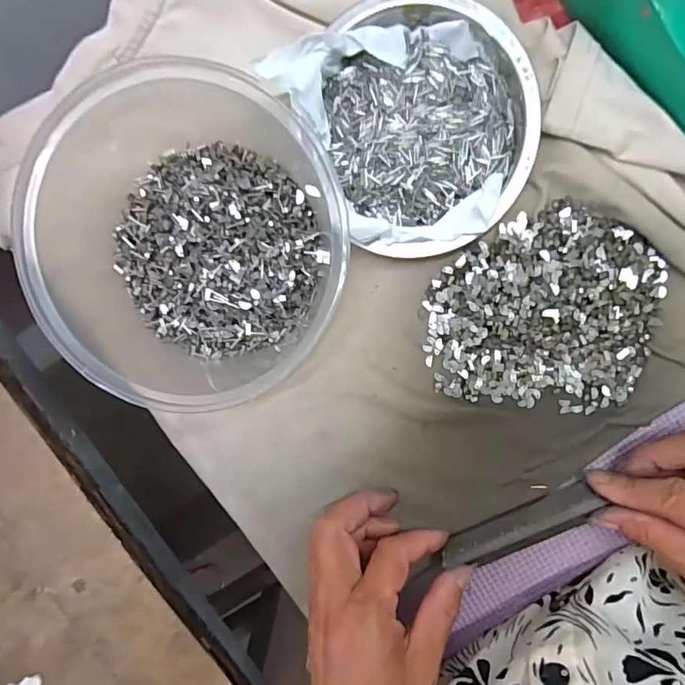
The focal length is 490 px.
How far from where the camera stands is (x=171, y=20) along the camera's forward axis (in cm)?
28.2

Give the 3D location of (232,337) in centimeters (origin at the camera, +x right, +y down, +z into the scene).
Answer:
(-5.9, -0.2, 27.3)

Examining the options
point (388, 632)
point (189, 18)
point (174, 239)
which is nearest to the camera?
point (388, 632)

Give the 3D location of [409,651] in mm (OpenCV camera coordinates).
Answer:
(34, 153, 232)

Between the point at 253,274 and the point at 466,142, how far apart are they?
0.434ft

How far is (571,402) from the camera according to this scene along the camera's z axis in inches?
10.69

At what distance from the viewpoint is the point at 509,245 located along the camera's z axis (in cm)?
26.4

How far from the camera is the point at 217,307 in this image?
263mm

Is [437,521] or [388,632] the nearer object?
[388,632]

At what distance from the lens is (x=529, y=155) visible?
247 millimetres

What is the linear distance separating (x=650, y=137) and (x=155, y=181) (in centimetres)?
24.7

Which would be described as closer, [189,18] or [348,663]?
[348,663]

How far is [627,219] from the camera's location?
0.254m

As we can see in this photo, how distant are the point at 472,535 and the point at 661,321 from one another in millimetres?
157

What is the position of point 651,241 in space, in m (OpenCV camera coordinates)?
(0.162, -0.052, 0.254)

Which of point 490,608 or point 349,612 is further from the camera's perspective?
point 490,608

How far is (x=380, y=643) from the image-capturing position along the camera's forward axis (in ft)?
0.711

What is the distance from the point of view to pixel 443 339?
27.5 cm

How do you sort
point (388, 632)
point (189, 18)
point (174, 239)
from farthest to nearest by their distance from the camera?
1. point (189, 18)
2. point (174, 239)
3. point (388, 632)

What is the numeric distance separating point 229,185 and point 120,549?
20.3cm

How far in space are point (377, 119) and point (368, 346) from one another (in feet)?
0.395

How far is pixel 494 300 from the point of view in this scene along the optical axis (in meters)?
0.263

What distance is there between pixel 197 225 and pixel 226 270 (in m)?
0.025
